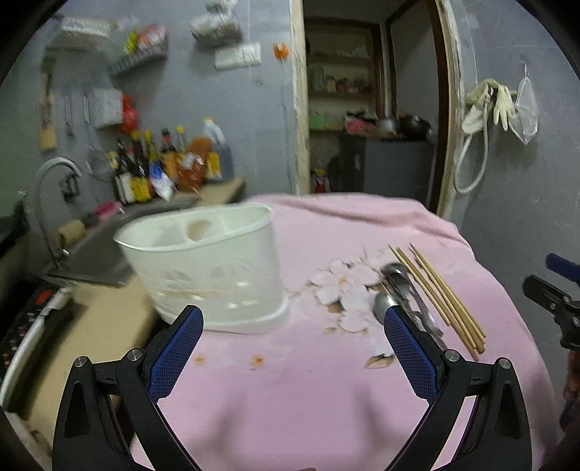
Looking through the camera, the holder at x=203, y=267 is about 7 inches away.
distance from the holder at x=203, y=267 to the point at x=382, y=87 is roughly 86 inches
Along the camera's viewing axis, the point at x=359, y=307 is 10 inches out.
